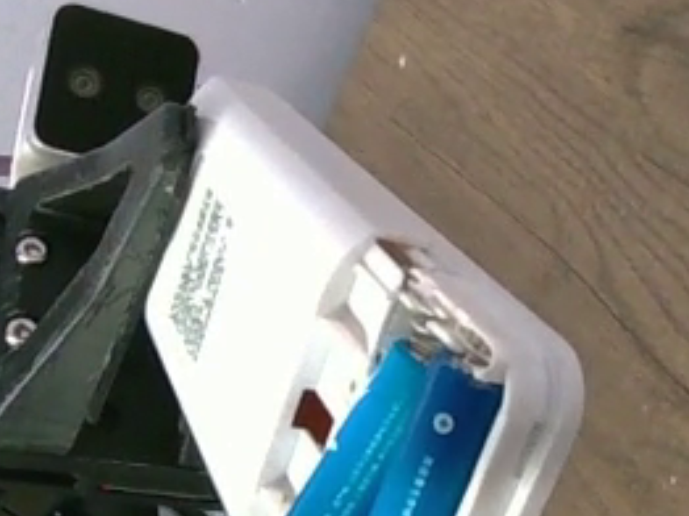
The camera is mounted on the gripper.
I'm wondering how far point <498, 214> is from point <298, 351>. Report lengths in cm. 36.3 cm
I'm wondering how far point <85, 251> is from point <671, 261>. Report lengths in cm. 24.5 cm
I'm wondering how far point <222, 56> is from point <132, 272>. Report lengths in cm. 48.7 cm
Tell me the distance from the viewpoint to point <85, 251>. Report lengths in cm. 23.7 cm
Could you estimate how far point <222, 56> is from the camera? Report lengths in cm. 66.7 cm
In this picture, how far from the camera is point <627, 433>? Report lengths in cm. 40.1 cm
